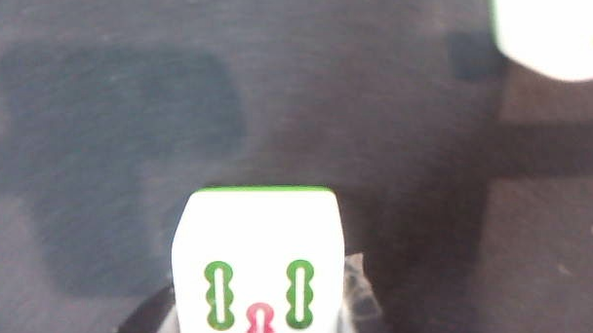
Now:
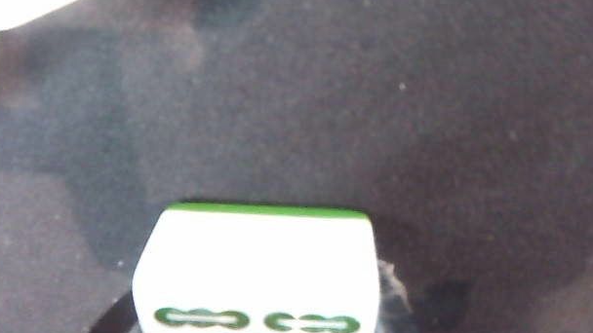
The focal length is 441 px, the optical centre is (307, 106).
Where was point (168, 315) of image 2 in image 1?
moved
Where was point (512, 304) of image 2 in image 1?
out of view
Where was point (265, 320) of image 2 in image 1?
out of view
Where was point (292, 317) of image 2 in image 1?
out of view
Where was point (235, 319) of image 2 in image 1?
out of view
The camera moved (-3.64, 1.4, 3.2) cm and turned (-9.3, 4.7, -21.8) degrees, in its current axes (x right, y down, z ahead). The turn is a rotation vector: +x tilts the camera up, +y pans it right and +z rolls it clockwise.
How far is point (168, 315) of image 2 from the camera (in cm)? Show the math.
Same point in image 1: it moved, so can't triangulate
Depth by eye ≈ 8.1 cm
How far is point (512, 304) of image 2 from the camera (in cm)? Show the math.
Same point in image 1: out of view, so can't triangulate
Depth by eye ≈ 10.8 cm
